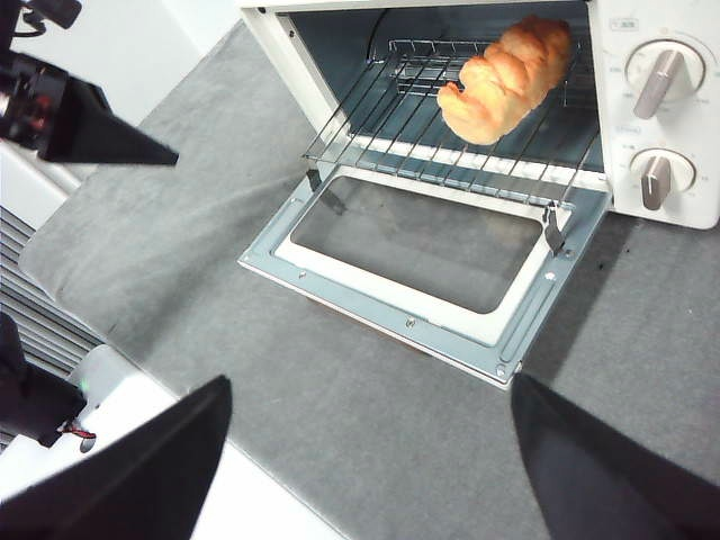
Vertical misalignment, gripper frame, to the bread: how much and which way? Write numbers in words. up by sixty-five millimetres
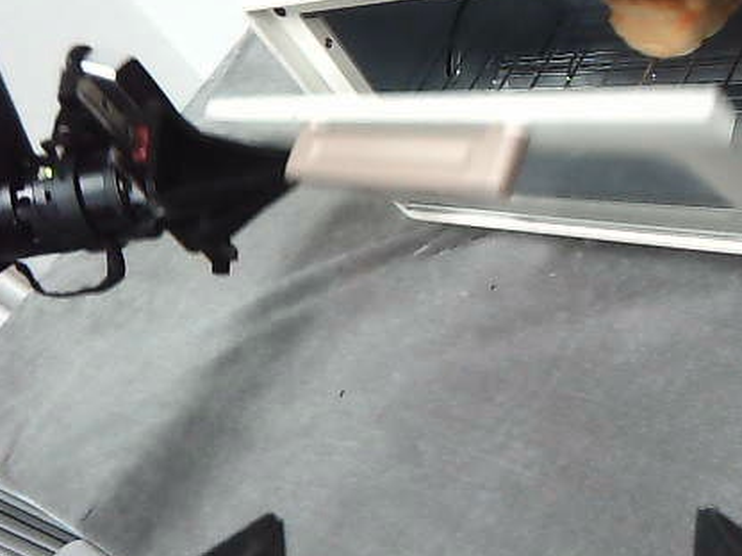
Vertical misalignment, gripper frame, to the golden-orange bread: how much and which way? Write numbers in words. up by eighty-two millimetres
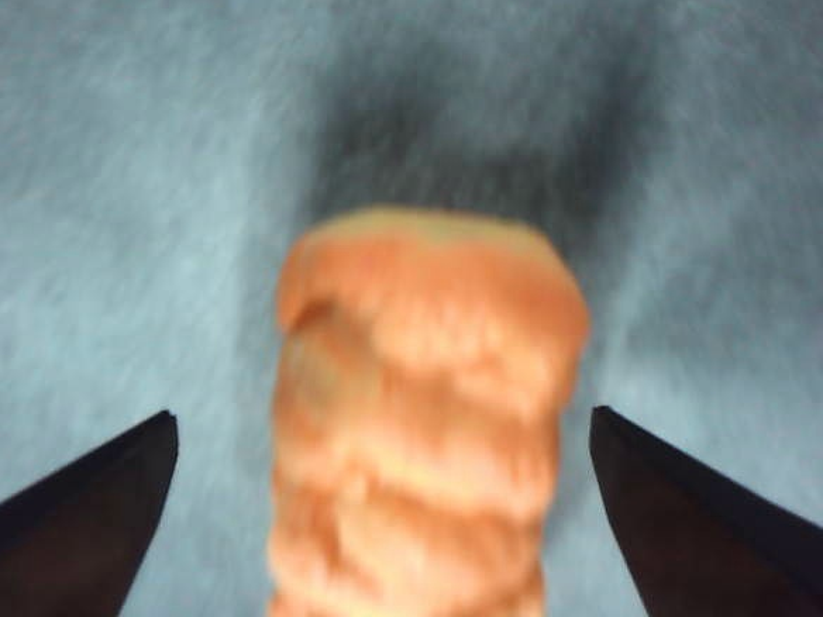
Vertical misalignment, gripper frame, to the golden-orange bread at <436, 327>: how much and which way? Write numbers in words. up by twenty-eight millimetres
